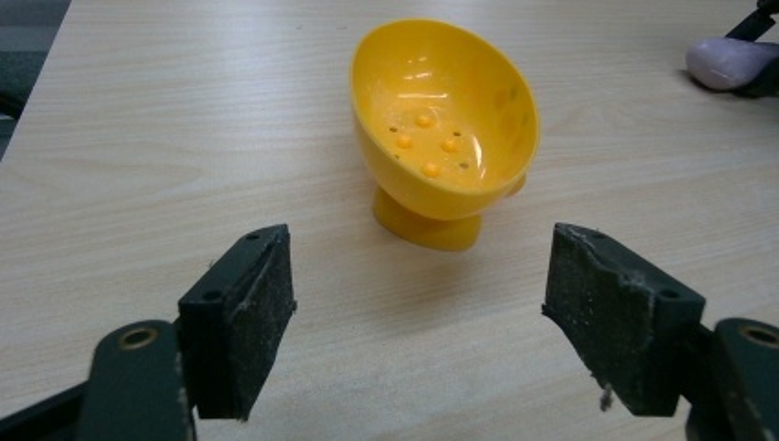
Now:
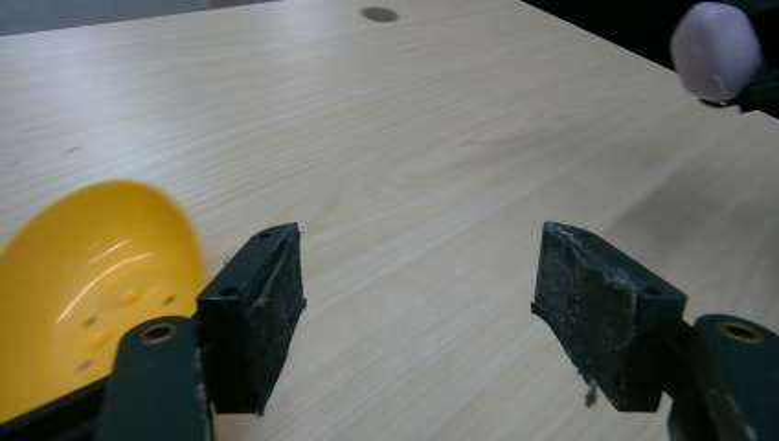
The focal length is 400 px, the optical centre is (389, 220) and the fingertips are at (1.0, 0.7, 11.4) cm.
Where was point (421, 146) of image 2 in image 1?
[657, 96]
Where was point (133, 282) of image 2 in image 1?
[427, 111]
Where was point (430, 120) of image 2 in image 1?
[664, 78]
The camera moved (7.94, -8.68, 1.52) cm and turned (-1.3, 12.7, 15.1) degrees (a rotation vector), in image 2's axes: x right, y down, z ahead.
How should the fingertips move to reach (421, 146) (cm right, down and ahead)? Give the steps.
Same point in image 1: (657, 96)
Lens distortion: small
With the camera's turn undone = (657, 96) rotated by (1.3, -12.7, -15.1) degrees = (509, 51)
Shift in y = 51 - 146 = -95 px
Pixels from centre = 51 - 220 = -169 px
Depth = (focal length · move down - pixels from centre · move ahead) / shift = (400 · (-8.68) - (-169) · 1.52) / (-95) = (-3472 - (-256.88)) / (-95) = -3215.12 / (-95) = 33.8 cm
Right of the camera = (x - centre x) · depth / focal length = (421 - 389) · 33.8 / 400 = 2.7 cm
Down from the camera = (y - centre y) · depth / focal length = (146 - 220) · 33.8 / 400 = -6.3 cm
Offset = (right, down, depth) - fingertips = (2.7, -6.3, 33.8) - (1.0, 0.7, 11.4) = (1.7, -7.0, 22.4) cm
Between the fingers? no
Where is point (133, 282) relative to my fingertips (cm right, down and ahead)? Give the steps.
Same point in image 1: (427, 111)
Lens distortion: small
With the camera's turn undone = (427, 111) rotated by (1.3, -12.7, -15.1) degrees = (307, 105)
Shift in y = 105 - 282 = -177 px
Pixels from centre = 105 - 220 = -115 px
Depth = (focal length · move down - pixels from centre · move ahead) / shift = (400 · (-8.68) - (-115) · 1.52) / (-177) = (-3472 - (-174.8)) / (-177) = -3297.2 / (-177) = 18.6 cm
Right of the camera = (x - centre x) · depth / focal length = (133 - 389) · 18.6 / 400 = -11.9 cm
Down from the camera = (y - centre y) · depth / focal length = (282 - 220) · 18.6 / 400 = 2.9 cm
Offset = (right, down, depth) - fingertips = (-11.9, 2.9, 18.6) - (1.0, 0.7, 11.4) = (-12.9, 2.2, 7.2) cm
Between the fingers? no
